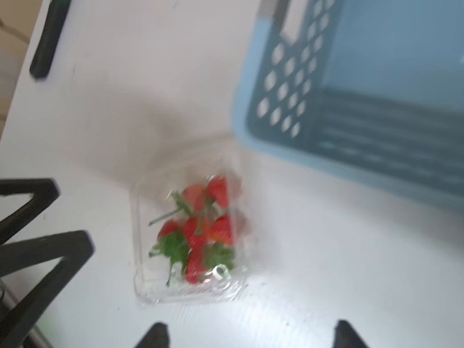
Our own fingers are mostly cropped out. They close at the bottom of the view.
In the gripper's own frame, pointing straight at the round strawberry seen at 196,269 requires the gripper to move down.
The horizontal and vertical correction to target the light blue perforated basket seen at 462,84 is 13.2 centimetres to the right and 5.5 centimetres up.
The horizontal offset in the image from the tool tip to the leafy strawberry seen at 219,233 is 1.8 centimetres to the left.
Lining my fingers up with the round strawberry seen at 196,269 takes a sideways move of 3.8 centimetres to the left.
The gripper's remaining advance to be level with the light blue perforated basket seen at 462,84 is 12.0 centimetres.
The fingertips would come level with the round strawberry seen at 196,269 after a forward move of 12.7 centimetres.
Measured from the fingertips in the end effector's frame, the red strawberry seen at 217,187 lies 2.1 centimetres to the left, 3.3 centimetres down and 15.7 centimetres forward.
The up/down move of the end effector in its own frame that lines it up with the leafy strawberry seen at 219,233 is 6.1 centimetres down.
